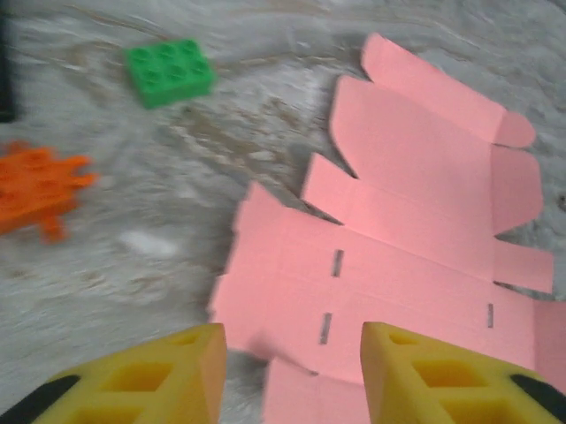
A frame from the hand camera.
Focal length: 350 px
If the image were rotated by four quarter turns, would the glossy orange plastic brick located at column 40, row 183 sit on the right or left?
left
With a barrier placed midway between the green brick located at column 172, row 71 and the glossy orange plastic brick located at column 40, row 183, which side of it in the image, left or right, would the arm reach to grab the green brick located at column 172, row 71?
right
After spinning the image a half circle, would the green brick located at column 172, row 71 lie right or left of centre?
right
